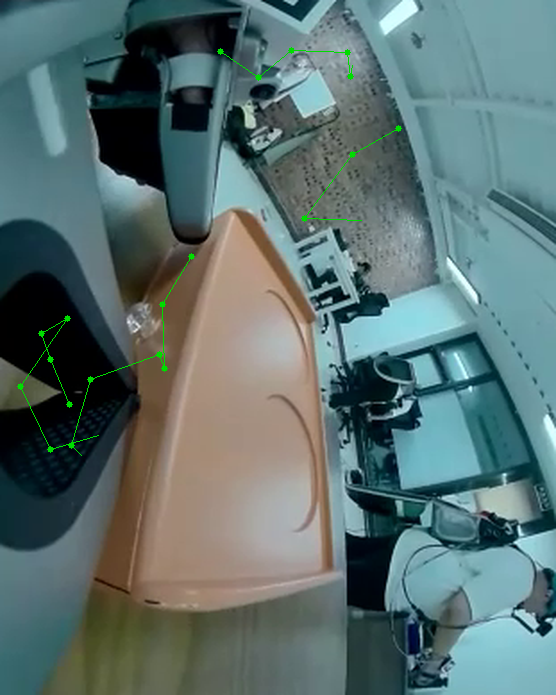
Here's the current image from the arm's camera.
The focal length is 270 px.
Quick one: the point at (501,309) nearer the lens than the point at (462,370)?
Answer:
yes
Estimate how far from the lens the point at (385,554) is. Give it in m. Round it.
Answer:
0.9
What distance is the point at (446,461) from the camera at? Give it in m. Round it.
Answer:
3.3
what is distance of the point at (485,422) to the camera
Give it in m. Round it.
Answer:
3.4
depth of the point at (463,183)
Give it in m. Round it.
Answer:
3.4
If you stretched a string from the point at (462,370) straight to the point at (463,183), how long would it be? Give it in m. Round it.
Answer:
2.9
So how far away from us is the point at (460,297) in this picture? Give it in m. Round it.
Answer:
4.8
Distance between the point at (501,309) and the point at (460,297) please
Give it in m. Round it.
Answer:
1.3
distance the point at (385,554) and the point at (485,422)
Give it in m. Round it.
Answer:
3.7
